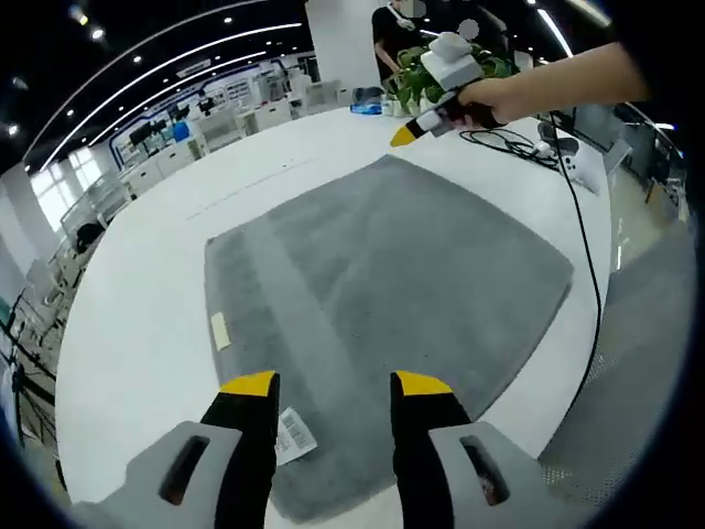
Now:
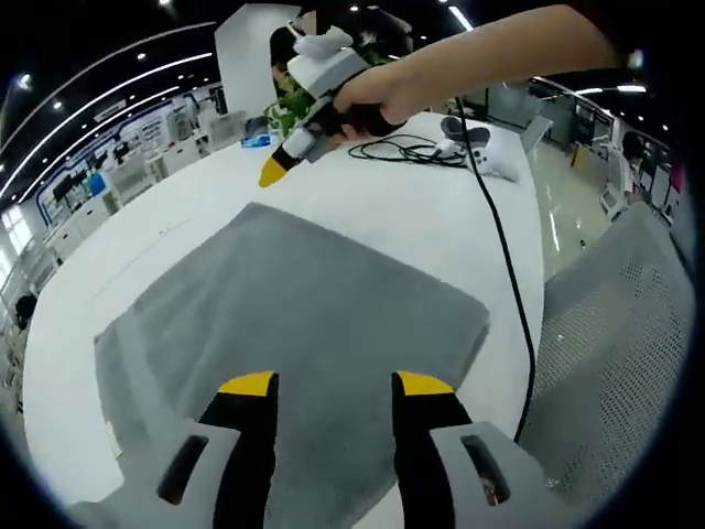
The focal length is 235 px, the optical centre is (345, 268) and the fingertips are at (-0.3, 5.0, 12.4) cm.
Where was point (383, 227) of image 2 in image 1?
[496, 196]
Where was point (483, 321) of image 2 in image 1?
[567, 278]
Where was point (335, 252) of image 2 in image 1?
[462, 203]
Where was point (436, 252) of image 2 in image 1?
[538, 224]
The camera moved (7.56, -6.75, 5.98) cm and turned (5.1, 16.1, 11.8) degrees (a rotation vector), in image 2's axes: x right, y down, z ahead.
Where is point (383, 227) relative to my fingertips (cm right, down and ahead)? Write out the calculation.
Same point in image 1: (496, 196)
Lens distortion: too large to triangulate
Estimated depth ≈ 30.1 cm
Right of the camera = (x - centre x) × depth / focal length = (383 - 345) × 30.1 / 235 = 4.9 cm
Down from the camera = (y - centre y) × depth / focal length = (227 - 268) × 30.1 / 235 = -5.3 cm
From the fingertips = (right, down, depth) - fingertips = (4.9, -5.3, 30.1) - (-0.3, 5.0, 12.4) = (5.2, -10.3, 17.7) cm
Between the fingers? no
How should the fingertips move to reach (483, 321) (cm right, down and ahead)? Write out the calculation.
Same point in image 1: (567, 278)
Lens distortion: too large to triangulate
Estimated depth ≈ 18.4 cm
Right of the camera ≈ 12.6 cm
Down from the camera ≈ 4.8 cm
From the fingertips = (right, down, depth) - fingertips = (12.6, 4.8, 18.4) - (-0.3, 5.0, 12.4) = (12.9, -0.2, 6.0) cm
Between the fingers? no
